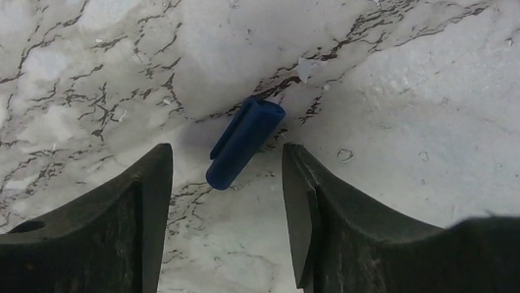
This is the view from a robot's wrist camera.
distance, fingertips to the blue cap at pixel [245, 126] (centimeters):
1.5
